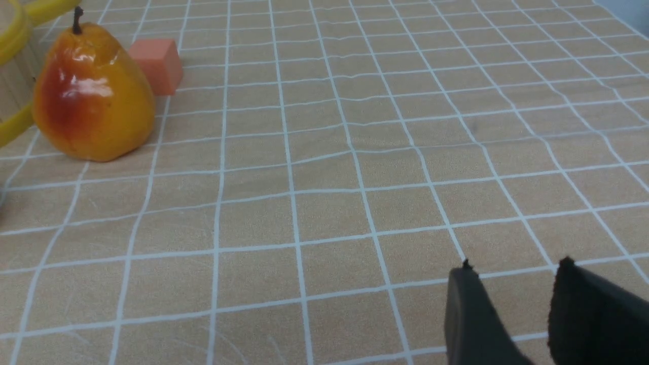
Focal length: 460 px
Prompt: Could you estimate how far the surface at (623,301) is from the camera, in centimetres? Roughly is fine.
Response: 9

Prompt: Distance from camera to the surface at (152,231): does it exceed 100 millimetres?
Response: yes

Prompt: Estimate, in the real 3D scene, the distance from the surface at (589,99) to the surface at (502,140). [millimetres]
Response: 100

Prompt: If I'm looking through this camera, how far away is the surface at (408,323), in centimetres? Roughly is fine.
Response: 24

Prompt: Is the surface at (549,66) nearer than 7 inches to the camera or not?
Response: no

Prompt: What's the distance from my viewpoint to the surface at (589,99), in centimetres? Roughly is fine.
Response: 38

